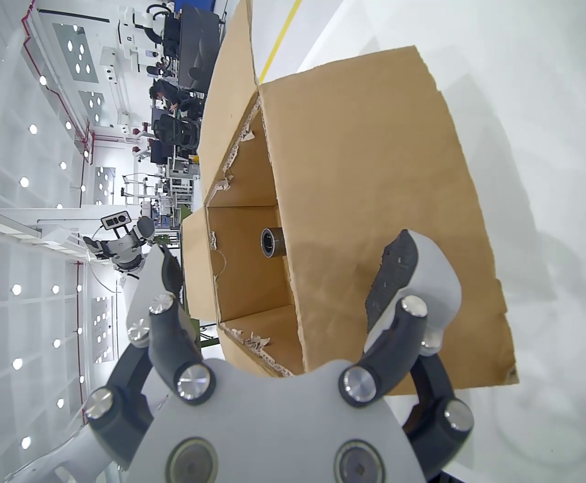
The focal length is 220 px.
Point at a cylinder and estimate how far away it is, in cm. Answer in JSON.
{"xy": [271, 237], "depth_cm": 37.2}
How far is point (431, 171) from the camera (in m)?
0.13
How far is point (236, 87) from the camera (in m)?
0.21
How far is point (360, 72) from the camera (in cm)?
14.4
